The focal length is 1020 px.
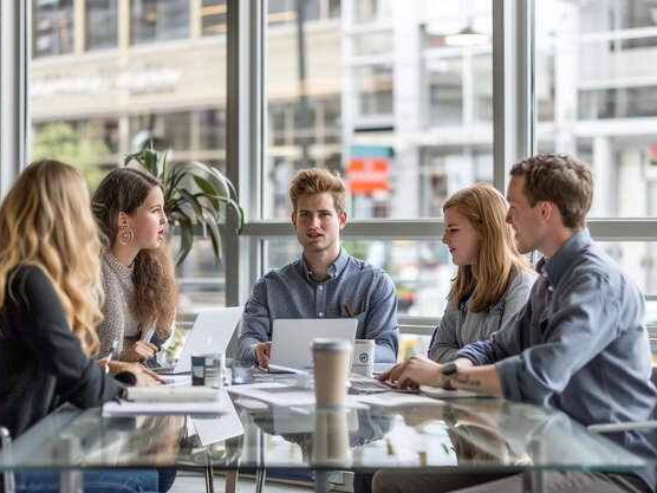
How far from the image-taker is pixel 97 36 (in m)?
6.05

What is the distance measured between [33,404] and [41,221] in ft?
1.34

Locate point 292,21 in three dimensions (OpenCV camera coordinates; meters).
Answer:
(-0.18, -1.11, 5.04)

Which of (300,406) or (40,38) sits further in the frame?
(40,38)

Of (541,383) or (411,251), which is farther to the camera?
(411,251)

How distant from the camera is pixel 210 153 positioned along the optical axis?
5665 millimetres

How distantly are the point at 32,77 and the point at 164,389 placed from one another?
3519 mm

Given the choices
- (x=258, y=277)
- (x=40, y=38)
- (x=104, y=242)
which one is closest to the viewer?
(x=104, y=242)

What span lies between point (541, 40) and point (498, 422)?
239 cm

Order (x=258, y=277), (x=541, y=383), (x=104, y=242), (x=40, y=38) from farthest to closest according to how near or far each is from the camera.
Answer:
(x=40, y=38) > (x=258, y=277) > (x=104, y=242) > (x=541, y=383)

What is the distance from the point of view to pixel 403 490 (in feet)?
8.75

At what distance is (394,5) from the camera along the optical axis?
512 cm

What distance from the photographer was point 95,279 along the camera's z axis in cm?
237

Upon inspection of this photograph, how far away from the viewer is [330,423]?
82.2 inches

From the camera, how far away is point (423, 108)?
5.82m

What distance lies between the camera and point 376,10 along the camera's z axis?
5.07 metres

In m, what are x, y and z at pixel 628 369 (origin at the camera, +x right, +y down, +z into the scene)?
(0.69, 0.28, 2.35)

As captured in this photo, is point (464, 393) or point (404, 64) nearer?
point (464, 393)

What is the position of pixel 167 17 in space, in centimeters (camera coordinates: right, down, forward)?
(-95, -135, 599)

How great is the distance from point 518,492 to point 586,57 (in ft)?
8.20

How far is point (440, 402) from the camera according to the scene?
2.38 m

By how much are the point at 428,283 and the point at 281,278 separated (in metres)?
1.41

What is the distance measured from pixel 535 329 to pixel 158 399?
0.96 m
